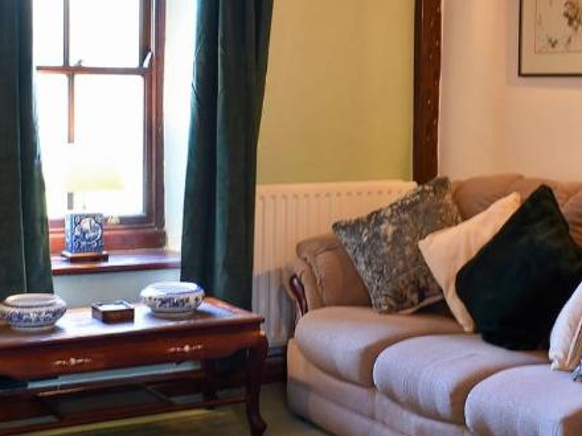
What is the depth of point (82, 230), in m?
5.008
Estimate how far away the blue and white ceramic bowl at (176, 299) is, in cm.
456.6
